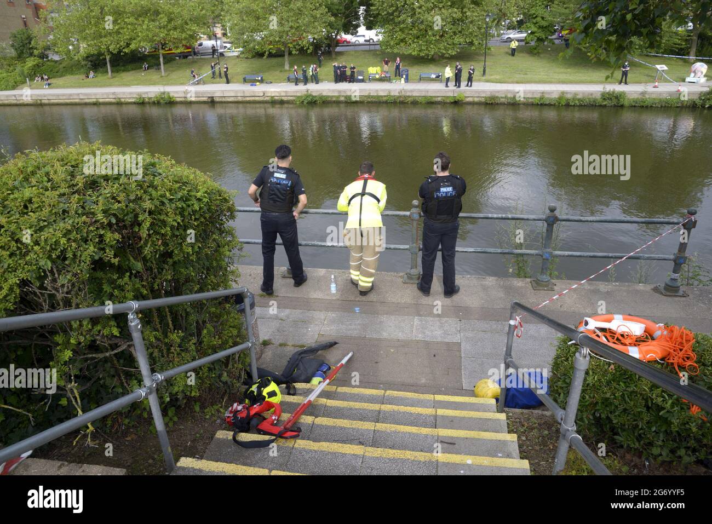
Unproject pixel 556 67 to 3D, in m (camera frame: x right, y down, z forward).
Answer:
(14.01, -13.57, 35.22)

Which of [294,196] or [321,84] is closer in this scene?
[294,196]

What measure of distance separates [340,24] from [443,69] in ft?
31.9

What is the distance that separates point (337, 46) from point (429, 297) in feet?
141

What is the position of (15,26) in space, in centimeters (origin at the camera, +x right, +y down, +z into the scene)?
(-3644, -2523, 5394)

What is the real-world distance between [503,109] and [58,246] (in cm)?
2711

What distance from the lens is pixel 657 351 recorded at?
3.82 meters

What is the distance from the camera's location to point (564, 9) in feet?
112

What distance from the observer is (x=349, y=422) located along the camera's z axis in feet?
13.1

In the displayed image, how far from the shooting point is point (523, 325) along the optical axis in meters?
6.11

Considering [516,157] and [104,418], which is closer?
[104,418]

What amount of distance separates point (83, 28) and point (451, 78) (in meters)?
28.6

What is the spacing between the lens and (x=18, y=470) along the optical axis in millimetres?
2850

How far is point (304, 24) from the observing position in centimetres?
3544

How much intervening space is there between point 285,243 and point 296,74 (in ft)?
101

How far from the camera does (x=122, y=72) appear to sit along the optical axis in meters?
43.8

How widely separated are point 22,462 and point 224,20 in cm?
4441

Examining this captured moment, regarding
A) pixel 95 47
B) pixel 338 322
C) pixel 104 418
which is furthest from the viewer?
pixel 95 47

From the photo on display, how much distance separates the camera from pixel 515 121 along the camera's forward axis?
24.0 meters

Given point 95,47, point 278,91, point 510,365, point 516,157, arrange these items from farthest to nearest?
point 95,47, point 278,91, point 516,157, point 510,365

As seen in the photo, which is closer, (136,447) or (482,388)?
(136,447)

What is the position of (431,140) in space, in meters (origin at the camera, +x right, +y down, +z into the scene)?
(3.14, -5.03, 20.88)
